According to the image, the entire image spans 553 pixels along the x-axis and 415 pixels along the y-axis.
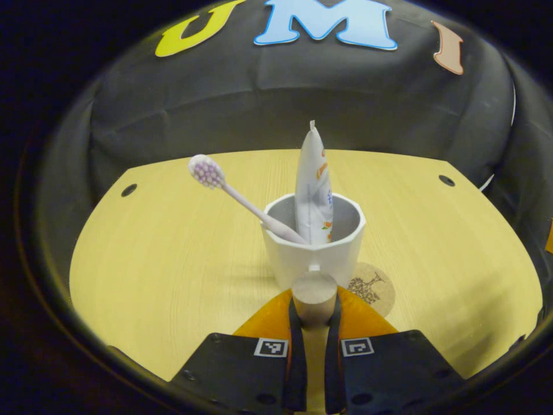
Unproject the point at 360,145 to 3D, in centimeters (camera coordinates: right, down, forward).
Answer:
(25.2, -22.1, 49.5)

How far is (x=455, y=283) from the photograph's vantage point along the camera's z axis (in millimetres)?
170

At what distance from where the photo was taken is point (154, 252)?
0.273 metres

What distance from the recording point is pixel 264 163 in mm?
487

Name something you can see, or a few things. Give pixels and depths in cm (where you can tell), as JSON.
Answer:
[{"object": "white cup", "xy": [315, 253], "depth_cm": 11.7}, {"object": "round cork coaster", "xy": [370, 287], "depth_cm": 20.3}, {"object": "pale wooden desktop", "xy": [160, 277], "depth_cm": 23.3}, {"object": "pale pink toothbrush", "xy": [228, 191]}, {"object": "upright white toothpaste tube", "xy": [313, 185]}]

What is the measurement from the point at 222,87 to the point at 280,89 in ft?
0.539

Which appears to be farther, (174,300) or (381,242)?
(381,242)

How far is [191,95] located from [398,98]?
610 millimetres

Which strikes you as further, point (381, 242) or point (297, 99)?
point (297, 99)

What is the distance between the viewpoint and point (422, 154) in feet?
1.556

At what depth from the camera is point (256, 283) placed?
0.230 meters

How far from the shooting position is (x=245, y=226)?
316 millimetres

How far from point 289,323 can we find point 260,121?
1.713ft

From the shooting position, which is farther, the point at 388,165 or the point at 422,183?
the point at 388,165

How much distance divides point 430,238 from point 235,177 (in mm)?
459

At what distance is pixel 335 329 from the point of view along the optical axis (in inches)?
2.90

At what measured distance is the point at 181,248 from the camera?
0.281 metres

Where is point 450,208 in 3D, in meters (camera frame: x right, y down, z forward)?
(0.424, 0.001, 0.305)
